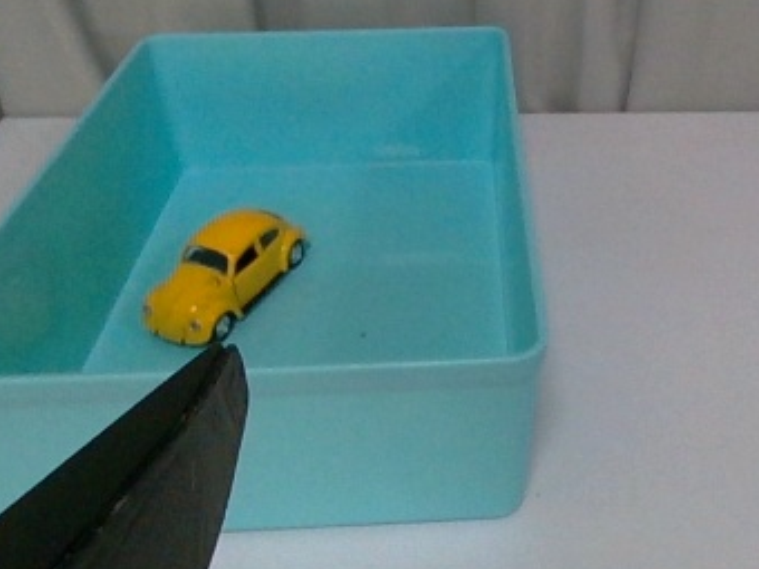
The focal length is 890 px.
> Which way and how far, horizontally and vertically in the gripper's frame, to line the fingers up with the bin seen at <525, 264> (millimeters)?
left: 2 millimeters, then down: 154 millimeters
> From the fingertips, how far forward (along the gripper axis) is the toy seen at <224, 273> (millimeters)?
291 millimeters
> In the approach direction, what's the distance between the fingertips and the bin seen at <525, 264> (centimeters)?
23 centimeters
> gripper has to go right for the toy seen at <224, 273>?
no
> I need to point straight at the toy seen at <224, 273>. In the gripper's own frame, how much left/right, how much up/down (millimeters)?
left: 155 millimeters, then down: 208 millimeters
